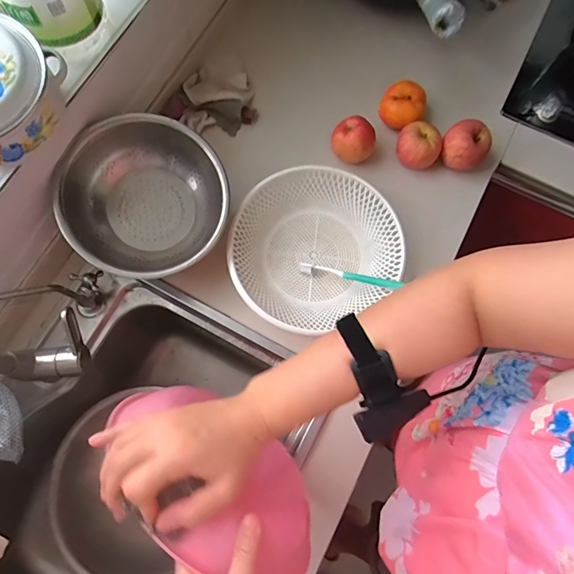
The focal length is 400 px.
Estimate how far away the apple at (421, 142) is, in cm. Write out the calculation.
Edge pixels: (419, 120), (419, 170)
Physical size ≈ 8.4 cm
Apparent size = 170 − 120 = 50 px
Distance = focal length × physical size ÷ apparent size = 400 × 8.4 ÷ 50 = 67.2 cm
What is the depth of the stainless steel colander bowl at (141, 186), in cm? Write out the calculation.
Edge pixels: (52, 195), (230, 195)
Physical size ≈ 25.9 cm
Apparent size = 230 − 52 = 178 px
Distance = focal length × physical size ÷ apparent size = 400 × 25.9 ÷ 178 = 58.2 cm
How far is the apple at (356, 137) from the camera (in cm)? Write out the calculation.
Edge pixels: (353, 115), (353, 164)
Physical size ≈ 8.2 cm
Apparent size = 164 − 115 = 49 px
Distance = focal length × physical size ÷ apparent size = 400 × 8.2 ÷ 49 = 66.9 cm
